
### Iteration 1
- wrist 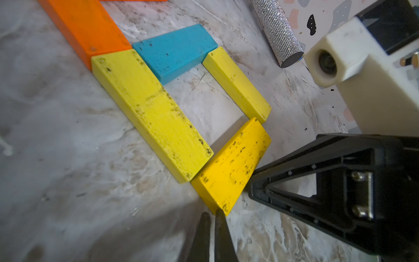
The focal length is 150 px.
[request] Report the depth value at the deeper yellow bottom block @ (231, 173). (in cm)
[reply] 10.8 cm

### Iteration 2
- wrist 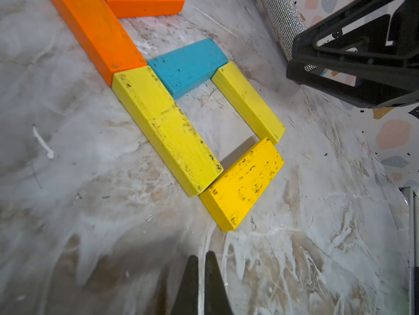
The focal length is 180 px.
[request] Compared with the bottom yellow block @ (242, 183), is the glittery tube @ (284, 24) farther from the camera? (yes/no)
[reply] yes
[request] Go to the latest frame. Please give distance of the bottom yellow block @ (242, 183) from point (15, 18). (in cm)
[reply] 17.3 cm
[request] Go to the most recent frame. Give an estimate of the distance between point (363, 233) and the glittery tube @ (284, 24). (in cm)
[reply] 30.8 cm
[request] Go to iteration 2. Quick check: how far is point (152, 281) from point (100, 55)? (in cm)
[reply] 12.8 cm
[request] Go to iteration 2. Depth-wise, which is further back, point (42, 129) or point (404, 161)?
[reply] point (404, 161)
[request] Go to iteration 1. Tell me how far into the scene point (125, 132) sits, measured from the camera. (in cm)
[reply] 9.3 cm
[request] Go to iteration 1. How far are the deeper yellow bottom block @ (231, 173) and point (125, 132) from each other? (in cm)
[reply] 7.6 cm
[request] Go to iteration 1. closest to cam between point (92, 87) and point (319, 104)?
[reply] point (92, 87)
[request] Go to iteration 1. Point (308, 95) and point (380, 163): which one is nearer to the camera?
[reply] point (380, 163)
